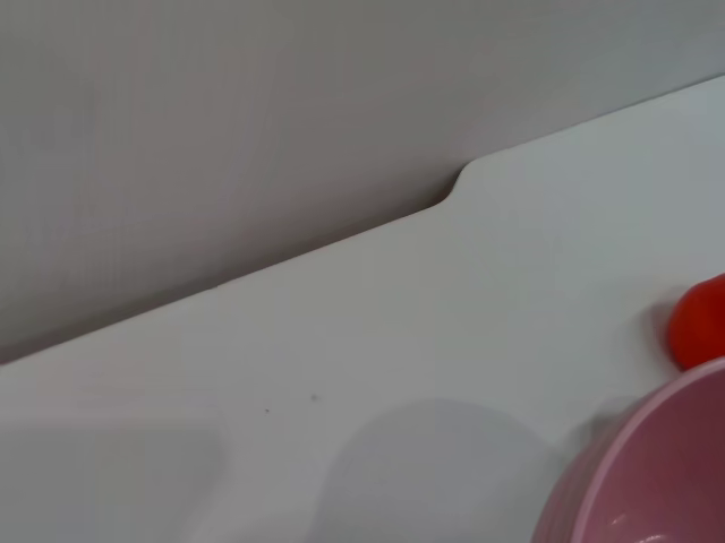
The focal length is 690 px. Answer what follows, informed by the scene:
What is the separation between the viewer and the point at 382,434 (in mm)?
335

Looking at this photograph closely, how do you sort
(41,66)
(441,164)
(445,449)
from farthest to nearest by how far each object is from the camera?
(441,164) → (445,449) → (41,66)

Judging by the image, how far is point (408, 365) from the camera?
1.192ft

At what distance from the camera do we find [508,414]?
36.0cm

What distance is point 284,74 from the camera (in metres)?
0.309

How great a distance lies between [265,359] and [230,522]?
0.268 ft

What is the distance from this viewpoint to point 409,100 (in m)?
0.381

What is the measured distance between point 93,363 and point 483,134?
0.283 meters

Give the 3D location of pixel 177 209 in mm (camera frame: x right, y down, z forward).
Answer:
(-87, -32, 338)

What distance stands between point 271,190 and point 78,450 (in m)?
0.159

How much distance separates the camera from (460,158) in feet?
1.539

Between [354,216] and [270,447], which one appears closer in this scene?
[270,447]

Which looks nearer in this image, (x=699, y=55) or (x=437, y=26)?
(x=437, y=26)

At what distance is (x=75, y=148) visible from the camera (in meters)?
0.274

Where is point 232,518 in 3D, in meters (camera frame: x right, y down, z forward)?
(-0.052, 0.103, 0.294)

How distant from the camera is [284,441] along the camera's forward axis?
1.052 ft

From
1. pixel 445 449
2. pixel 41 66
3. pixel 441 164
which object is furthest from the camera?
pixel 441 164

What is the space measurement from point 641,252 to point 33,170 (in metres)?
0.373

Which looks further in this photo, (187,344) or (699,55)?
(699,55)

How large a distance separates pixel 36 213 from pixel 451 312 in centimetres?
21.9

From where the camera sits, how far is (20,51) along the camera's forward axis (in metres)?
0.230

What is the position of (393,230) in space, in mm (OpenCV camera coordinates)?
(24, -27, 424)

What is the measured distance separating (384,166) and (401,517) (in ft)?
0.674
